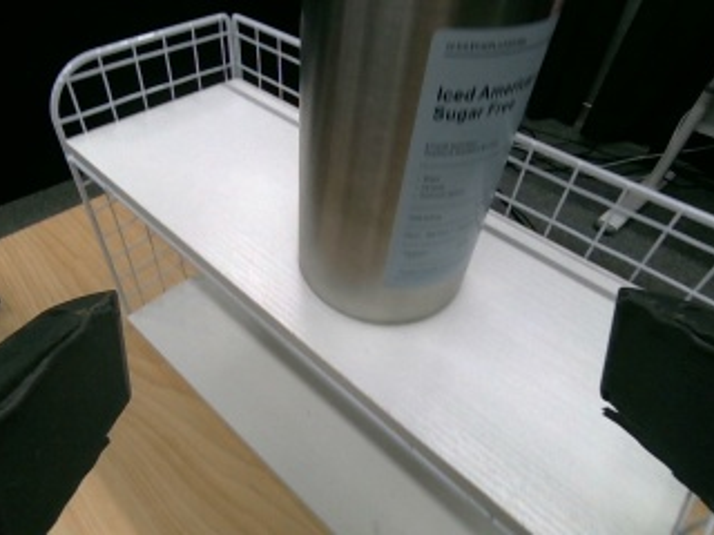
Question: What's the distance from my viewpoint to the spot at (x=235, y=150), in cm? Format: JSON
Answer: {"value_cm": 32.5}

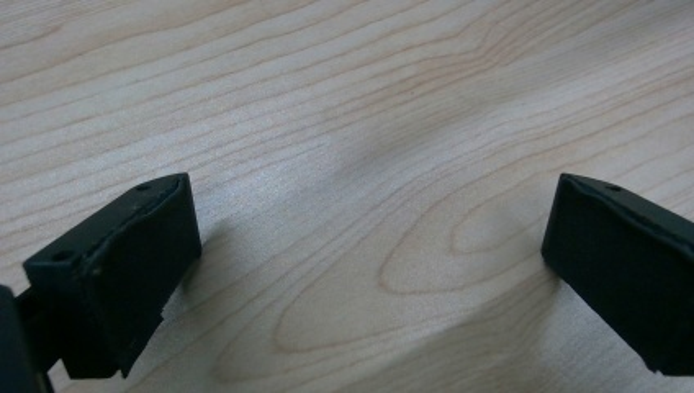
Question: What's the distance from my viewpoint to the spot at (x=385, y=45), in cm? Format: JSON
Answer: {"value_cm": 12.2}

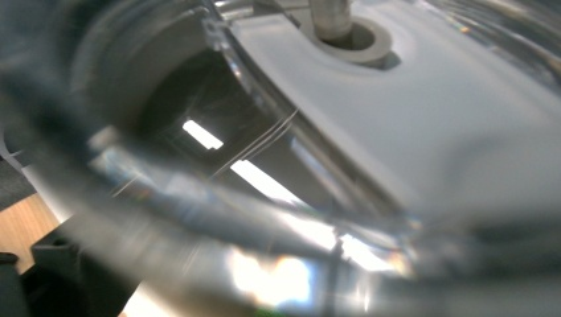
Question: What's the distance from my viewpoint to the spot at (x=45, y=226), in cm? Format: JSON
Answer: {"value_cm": 41.7}

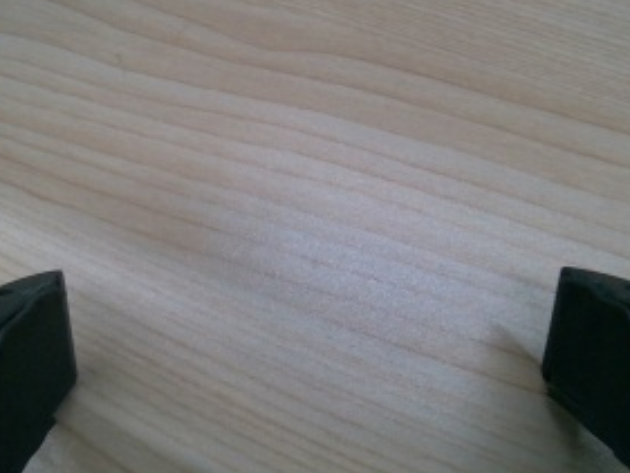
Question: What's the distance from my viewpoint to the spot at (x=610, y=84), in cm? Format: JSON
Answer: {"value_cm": 14.3}

